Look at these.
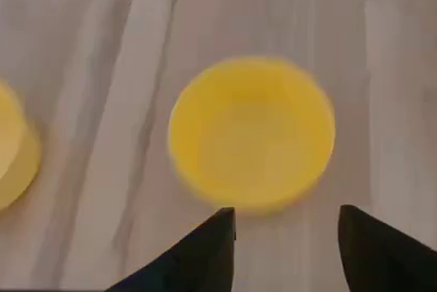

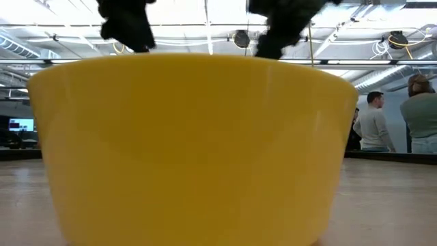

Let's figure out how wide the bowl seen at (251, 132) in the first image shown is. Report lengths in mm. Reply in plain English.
Edge to edge, the bowl seen at (251, 132) in the first image shown spans 121 mm.
